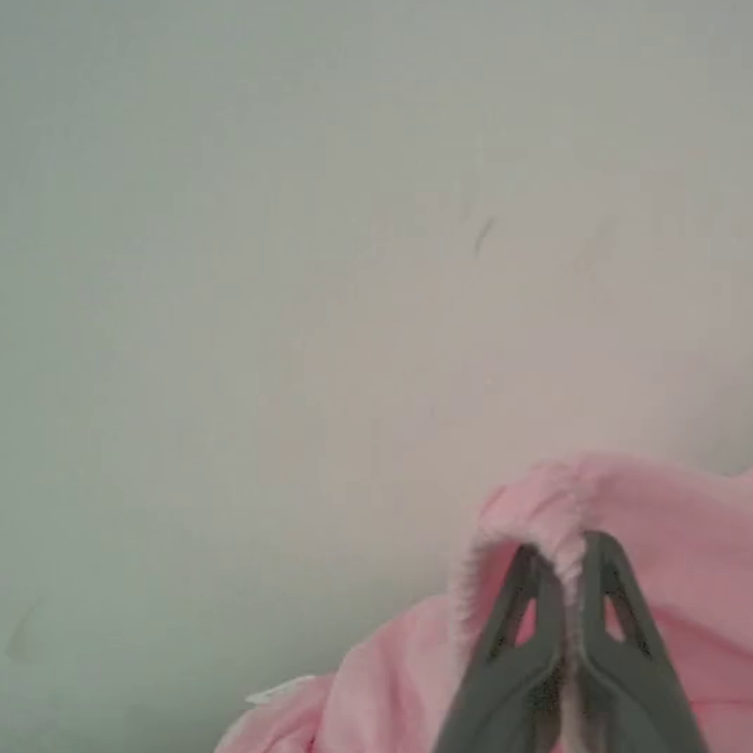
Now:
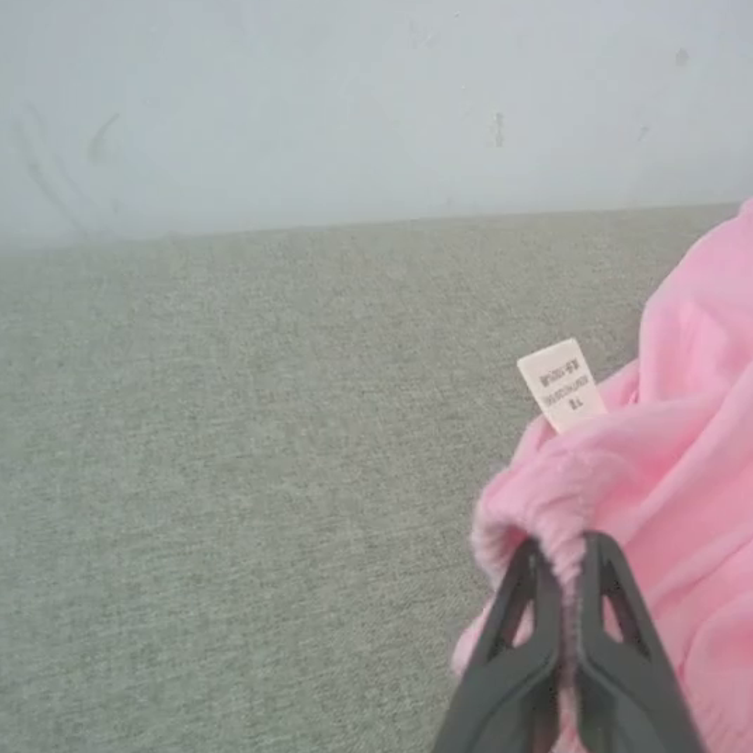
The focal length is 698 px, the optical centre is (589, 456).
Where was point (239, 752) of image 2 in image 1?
out of view
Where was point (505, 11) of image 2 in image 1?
[560, 385]
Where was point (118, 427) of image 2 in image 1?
out of view
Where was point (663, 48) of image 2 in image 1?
[751, 377]
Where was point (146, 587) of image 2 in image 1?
out of view
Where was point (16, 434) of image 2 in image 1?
out of view
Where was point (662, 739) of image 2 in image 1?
on the gripper
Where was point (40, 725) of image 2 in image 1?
out of view
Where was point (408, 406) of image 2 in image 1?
out of view
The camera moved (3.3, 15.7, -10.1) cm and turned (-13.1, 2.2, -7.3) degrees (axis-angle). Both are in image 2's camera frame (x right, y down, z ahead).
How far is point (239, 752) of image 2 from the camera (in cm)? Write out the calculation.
Match in image 1: out of view, so can't triangulate
Estimated depth ≈ 14.1 cm
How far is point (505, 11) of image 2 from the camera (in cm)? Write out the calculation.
Match in image 1: (560, 385)
Lens distortion: too large to triangulate
Estimated depth ≈ 40.9 cm
